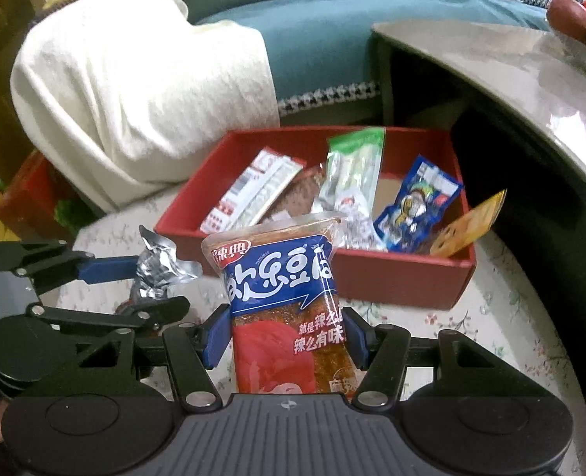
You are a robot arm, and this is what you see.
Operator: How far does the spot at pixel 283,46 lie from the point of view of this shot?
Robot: 319mm
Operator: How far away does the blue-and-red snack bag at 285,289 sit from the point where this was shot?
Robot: 133mm
